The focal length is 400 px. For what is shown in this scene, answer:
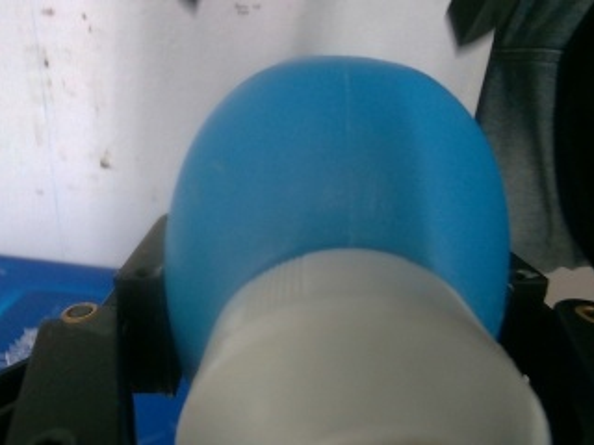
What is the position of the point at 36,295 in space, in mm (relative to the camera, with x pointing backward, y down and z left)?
(-267, 51, 181)

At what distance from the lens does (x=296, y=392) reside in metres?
0.05

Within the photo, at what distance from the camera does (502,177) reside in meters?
0.40

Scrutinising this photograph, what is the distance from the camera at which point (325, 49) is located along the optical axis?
0.866 ft

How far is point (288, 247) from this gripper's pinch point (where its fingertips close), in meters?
0.04

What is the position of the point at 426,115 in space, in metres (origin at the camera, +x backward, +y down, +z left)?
(-0.086, -0.022, -0.027)

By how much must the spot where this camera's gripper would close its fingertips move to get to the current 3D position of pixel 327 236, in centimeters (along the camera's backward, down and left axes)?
(3.6, -0.5, -0.4)

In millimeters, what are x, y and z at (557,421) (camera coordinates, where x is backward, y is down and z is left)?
(-80, 38, -50)

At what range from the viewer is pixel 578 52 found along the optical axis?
34.9 centimetres

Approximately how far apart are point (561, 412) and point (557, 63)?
1.220 feet

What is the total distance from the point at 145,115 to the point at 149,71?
3.0 cm

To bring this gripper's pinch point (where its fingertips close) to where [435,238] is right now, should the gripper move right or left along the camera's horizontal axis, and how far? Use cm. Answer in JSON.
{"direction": "right", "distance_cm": 2.5}

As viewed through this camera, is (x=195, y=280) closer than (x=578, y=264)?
Yes

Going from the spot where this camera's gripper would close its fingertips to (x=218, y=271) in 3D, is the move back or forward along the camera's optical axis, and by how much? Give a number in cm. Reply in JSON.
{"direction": "back", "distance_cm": 3.2}

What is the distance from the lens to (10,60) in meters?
0.26

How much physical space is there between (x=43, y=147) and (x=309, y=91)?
0.889 ft

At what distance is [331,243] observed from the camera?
0.08 m

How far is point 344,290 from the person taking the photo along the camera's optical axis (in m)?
0.06

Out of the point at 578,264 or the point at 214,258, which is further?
the point at 578,264

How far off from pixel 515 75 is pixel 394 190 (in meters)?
0.37

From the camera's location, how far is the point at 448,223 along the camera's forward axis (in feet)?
0.27

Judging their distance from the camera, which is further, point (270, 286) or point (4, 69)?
point (4, 69)

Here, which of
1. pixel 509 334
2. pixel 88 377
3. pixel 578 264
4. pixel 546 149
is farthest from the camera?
pixel 578 264

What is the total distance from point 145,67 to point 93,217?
12.1 cm

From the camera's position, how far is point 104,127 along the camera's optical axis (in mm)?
276

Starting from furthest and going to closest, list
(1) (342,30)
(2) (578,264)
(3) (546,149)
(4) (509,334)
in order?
(2) (578,264) > (3) (546,149) > (1) (342,30) > (4) (509,334)

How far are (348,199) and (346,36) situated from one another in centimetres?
21.7
